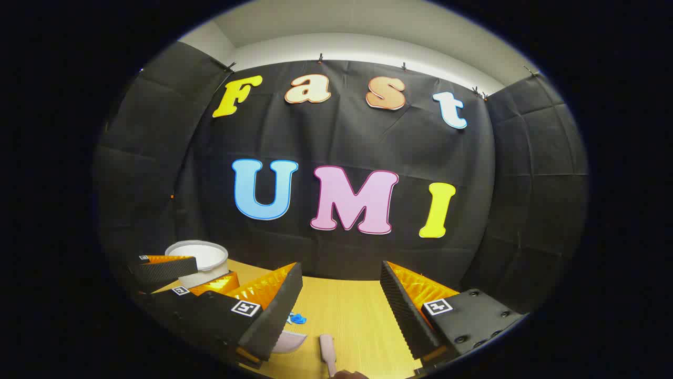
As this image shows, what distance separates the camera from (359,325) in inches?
16.18

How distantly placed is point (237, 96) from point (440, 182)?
3.520 feet

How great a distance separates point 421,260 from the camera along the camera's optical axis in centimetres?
67.7

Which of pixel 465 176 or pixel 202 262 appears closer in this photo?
pixel 202 262

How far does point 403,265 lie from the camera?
688 millimetres

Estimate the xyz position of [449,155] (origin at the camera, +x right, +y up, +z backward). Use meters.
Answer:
(0.492, 0.242, -0.578)

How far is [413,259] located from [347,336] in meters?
0.476

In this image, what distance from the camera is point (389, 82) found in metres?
0.545

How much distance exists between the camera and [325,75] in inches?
22.47

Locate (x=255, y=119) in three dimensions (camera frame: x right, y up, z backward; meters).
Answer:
(-0.346, 0.442, -0.639)

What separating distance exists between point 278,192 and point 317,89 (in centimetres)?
53.3

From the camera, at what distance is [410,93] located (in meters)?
0.544

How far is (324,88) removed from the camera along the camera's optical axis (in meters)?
0.579

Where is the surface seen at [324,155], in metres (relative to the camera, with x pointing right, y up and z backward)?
(-0.031, 0.217, -0.633)

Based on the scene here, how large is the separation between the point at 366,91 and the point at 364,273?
0.894 meters

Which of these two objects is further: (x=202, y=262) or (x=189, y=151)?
(x=189, y=151)

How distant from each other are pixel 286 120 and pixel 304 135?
0.122 meters

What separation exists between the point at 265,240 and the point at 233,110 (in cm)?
75.1

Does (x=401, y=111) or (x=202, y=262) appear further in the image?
(x=401, y=111)

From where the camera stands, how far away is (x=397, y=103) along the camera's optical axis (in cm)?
56.3

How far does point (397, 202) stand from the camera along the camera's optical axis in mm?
640
